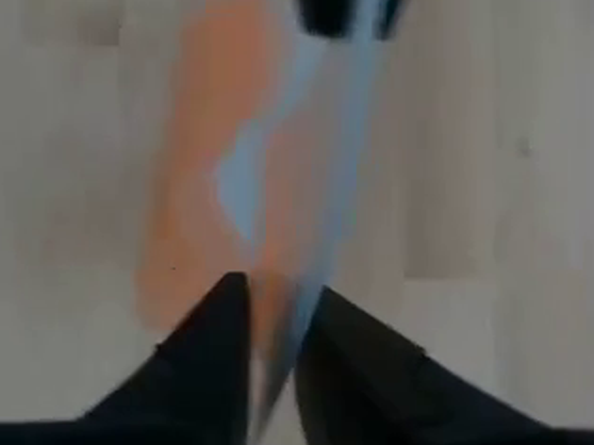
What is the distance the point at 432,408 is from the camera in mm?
64

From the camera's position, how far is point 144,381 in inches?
2.58

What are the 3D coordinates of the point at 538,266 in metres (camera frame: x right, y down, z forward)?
(0.110, 0.020, 0.304)

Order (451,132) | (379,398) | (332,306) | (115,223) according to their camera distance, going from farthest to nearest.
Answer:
(451,132) → (115,223) → (332,306) → (379,398)

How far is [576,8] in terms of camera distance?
300 millimetres

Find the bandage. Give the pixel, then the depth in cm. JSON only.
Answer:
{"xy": [202, 168], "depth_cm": 26.6}

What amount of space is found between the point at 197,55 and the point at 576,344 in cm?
22.1

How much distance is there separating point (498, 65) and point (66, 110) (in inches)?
7.80

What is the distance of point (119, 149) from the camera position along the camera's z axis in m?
0.261

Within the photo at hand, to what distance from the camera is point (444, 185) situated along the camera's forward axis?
29.2 cm

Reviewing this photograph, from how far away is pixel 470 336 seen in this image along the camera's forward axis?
298 mm

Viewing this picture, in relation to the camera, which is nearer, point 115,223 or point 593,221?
point 115,223

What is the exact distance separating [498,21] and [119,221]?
19.6 centimetres

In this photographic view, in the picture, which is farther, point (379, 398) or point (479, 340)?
point (479, 340)

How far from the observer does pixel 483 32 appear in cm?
29.2

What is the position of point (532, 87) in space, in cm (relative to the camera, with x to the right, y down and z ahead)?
(10.8, -6.3, 29.8)

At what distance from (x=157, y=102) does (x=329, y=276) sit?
0.359 feet

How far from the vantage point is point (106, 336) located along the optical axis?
26.4cm
